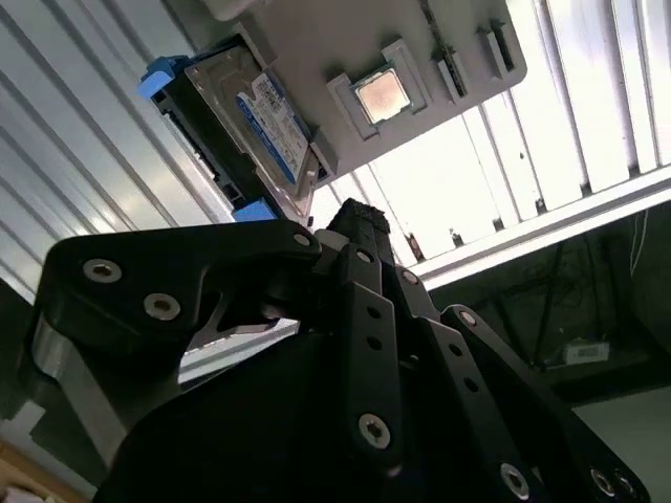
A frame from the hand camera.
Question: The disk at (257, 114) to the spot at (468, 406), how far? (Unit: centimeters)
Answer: 20.8 cm

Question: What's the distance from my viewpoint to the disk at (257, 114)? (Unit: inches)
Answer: 9.5 in

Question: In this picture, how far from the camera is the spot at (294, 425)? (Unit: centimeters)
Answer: 6.9 cm

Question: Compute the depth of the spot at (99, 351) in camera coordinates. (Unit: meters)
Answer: 0.072 m

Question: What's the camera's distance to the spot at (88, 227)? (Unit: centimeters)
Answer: 41.5 cm

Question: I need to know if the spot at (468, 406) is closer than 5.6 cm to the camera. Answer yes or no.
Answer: No

